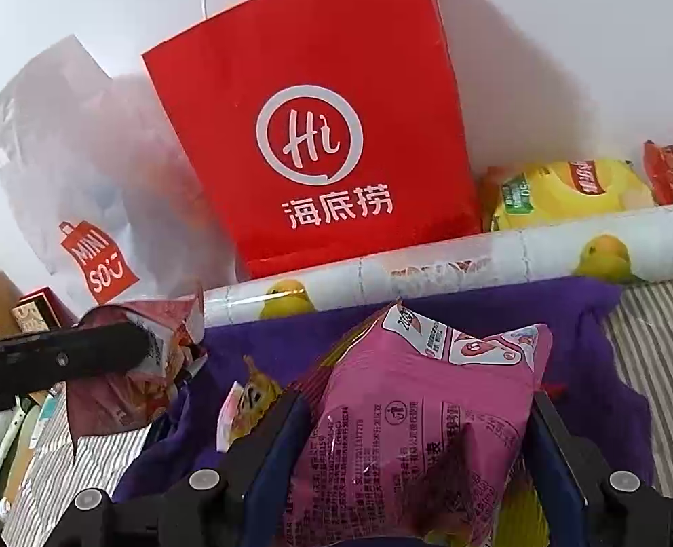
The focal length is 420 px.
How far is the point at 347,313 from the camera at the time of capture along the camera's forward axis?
0.321 metres

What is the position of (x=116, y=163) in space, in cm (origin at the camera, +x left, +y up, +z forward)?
(20.7, 10.1, 33.9)

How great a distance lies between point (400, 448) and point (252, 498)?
1.40 inches

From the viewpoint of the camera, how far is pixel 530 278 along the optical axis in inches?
10.81

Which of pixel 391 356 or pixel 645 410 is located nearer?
pixel 391 356

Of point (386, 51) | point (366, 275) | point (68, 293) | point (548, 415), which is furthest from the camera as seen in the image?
point (68, 293)

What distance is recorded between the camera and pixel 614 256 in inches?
9.88

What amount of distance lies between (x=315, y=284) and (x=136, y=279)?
20.3 centimetres

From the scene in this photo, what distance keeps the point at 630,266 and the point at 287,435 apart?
0.904ft

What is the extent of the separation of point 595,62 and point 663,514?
0.410m

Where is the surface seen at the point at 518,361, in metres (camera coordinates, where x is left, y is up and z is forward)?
(-0.050, -0.025, 0.107)

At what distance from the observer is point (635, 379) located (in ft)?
0.723

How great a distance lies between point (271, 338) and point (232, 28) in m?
0.245

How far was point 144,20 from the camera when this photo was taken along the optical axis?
36.3 centimetres

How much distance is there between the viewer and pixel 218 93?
29.3cm

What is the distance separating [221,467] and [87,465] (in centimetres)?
37.0

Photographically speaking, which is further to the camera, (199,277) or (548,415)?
(199,277)

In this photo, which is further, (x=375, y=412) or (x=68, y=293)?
(x=68, y=293)

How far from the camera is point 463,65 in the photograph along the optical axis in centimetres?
35.0

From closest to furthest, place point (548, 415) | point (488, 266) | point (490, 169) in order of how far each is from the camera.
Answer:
point (548, 415)
point (488, 266)
point (490, 169)

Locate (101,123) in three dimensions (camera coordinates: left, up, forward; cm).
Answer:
(22.5, 13.7, 32.8)

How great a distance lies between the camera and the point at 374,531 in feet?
0.294

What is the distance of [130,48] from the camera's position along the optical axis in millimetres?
386
